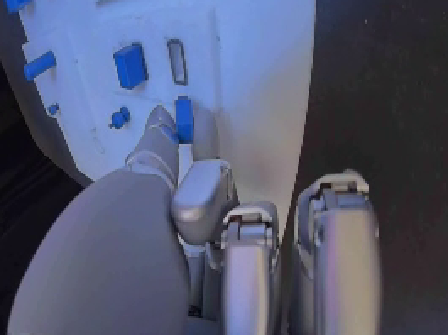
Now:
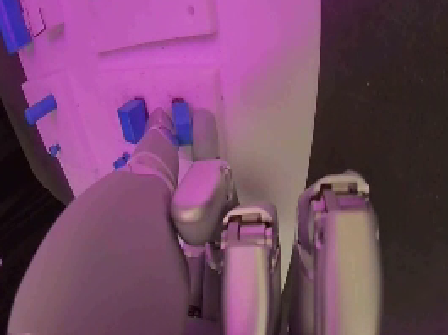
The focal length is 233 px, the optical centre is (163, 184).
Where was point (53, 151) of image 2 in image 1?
[52, 111]
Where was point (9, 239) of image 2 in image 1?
[10, 209]
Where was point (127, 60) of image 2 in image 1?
[125, 6]
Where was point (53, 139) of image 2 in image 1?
[52, 99]
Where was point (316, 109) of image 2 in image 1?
[315, 47]
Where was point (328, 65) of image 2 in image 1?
[326, 0]
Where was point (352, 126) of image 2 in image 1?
[352, 66]
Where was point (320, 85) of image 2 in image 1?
[318, 21]
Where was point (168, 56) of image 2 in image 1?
out of view
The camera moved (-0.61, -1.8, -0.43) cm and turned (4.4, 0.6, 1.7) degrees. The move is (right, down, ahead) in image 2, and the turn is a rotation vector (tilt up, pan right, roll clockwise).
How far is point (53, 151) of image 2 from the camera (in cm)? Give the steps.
Same point in image 1: (52, 111)
Lens distortion: too large to triangulate
Depth ≈ 31.7 cm
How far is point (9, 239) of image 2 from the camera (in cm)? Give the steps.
Same point in image 1: (10, 209)
Lens distortion: too large to triangulate
Depth ≈ 83.0 cm
